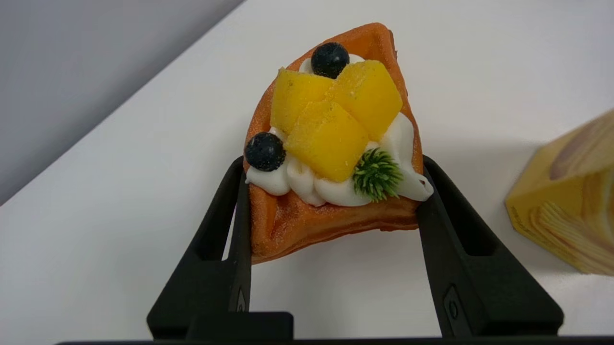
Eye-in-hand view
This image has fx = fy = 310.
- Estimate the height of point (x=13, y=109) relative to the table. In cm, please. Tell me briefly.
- Its height is 3.9 cm.
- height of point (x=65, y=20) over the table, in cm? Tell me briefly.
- Its height is 6.0 cm.
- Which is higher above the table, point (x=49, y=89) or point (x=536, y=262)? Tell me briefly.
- Point (x=49, y=89) is higher.
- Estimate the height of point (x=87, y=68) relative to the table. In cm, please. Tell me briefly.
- It's 3.0 cm up.
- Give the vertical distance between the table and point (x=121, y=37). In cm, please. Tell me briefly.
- Its height is 3.3 cm.
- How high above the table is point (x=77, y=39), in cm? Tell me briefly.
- It's 4.8 cm up.
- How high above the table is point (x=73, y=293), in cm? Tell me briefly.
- Its height is 0.0 cm.
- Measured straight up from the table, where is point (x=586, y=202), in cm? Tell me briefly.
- Its height is 6.3 cm.
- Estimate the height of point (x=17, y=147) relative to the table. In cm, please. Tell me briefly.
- It's 1.7 cm up.
